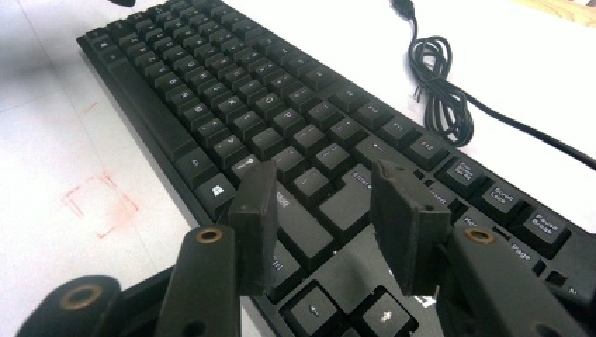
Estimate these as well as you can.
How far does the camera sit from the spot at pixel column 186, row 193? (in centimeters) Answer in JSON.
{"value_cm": 15.8}
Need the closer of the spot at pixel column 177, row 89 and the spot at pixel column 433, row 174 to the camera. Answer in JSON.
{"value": "spot at pixel column 433, row 174"}
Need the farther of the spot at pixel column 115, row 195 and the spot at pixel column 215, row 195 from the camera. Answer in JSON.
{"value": "spot at pixel column 115, row 195"}
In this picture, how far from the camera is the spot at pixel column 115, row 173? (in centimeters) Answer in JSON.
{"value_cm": 18.6}
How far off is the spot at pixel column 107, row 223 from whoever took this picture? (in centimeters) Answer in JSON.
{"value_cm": 16.5}
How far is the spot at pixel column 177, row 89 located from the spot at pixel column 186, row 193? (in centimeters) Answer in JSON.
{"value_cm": 8.3}
